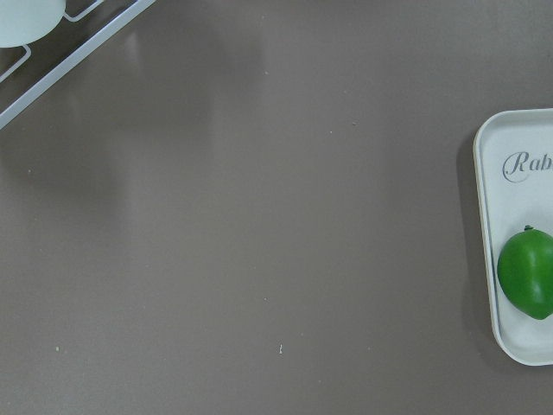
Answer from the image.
Can you measure the spot at pixel (172, 329) to the spot at pixel (441, 356), in mm? No need to be exact.
Answer: 232 mm
How far does the camera sit from the spot at pixel (379, 335), in mm? No need to be exact.
Answer: 346 mm
I'd like the distance from the camera to the spot at pixel (267, 88). (Unit: mm) No need to be exact.
Answer: 358 mm
Determine the distance from the spot at pixel (151, 63) to the spot at pixel (379, 335). (Unit: mm) No need to be exact.
Answer: 310 mm
Report the depth value at the spot at pixel (476, 289). (Unit: mm) No need to be exact.
Answer: 353 mm
Camera-to-spot at pixel (238, 111) range, in mm? No need to be exact.
Answer: 355 mm
Could you work out the distance between the spot at pixel (238, 111) and the spot at pixel (476, 289), in mm? No need to be exact.
Answer: 261 mm
Range to the spot at pixel (151, 63), in mm? No need to be exact.
Answer: 354 mm
